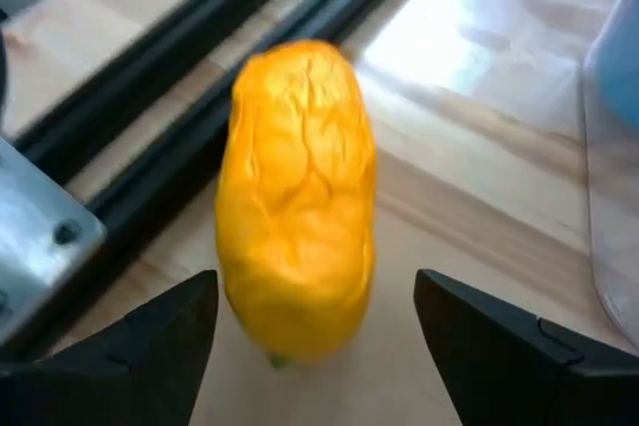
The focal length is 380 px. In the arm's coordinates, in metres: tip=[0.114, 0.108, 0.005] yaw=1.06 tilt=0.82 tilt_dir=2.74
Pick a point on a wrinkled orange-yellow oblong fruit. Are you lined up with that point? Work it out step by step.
Wrinkled orange-yellow oblong fruit: pixel (295, 205)
Where the gripper would land if it went straight down: (319, 283)
Gap right in the image ≈ -0.005 m
Gap up in the image ≈ 0.015 m
Image right, in the arm's axes = (cos(yaw), sin(yaw)) = (cos(1.06), sin(1.06)) = (0.489, 0.872)
Image up, in the arm's axes = (-sin(yaw), cos(yaw)) = (-0.872, 0.489)
Move = gap right * image right + gap up * image up = -0.005 * (0.489, 0.872) + 0.015 * (-0.872, 0.489) = (-0.016, 0.003) m
New position = tip + move = (0.114, 0.108) + (-0.016, 0.003) = (0.098, 0.111) m
Distance to move = sqrt((-0.016)^2 + 0.003^2) = 0.016 m
Lined up (within 0.02 m)? 0.016 < 0.02, so yes
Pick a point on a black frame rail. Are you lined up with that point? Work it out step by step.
Black frame rail: pixel (155, 187)
Where the gripper would land if it went straight down: (319, 283)
Gap right in the image ≈ -0.058 m
Gap up in the image ≈ 0.040 m
Image right, in the arm's axes = (cos(yaw), sin(yaw)) = (cos(1.06), sin(1.06)) = (0.489, 0.872)
Image up, in the arm's axes = (-sin(yaw), cos(yaw)) = (-0.872, 0.489)
Move = gap right * image right + gap up * image up = -0.058 * (0.489, 0.872) + 0.040 * (-0.872, 0.489) = (-0.063, -0.031) m
New position = tip + move = (0.114, 0.108) + (-0.063, -0.031) = (0.051, 0.077) m
Distance to move = sqrt((-0.063)^2 + (-0.031)^2) = 0.070 m
Lined up (within 0.02 m)? 0.070 >= 0.02, so no
